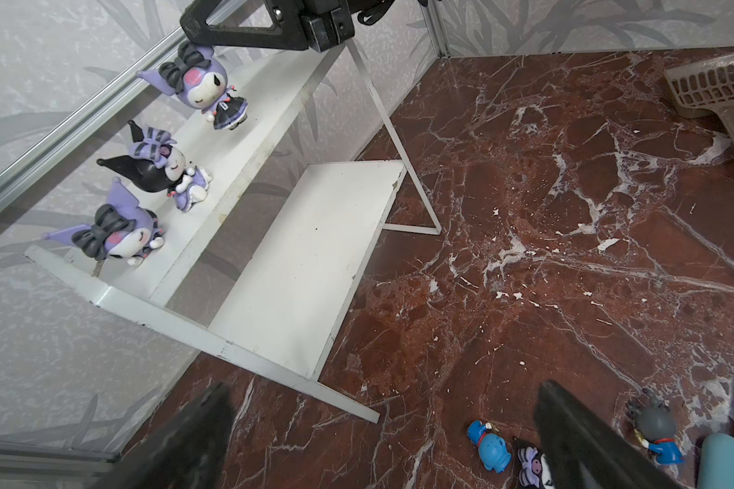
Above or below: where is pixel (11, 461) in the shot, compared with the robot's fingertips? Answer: below
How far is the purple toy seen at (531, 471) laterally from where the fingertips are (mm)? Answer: 144 mm right
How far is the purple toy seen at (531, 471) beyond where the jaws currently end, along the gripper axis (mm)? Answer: 105 mm
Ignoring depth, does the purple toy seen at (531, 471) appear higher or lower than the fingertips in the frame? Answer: lower
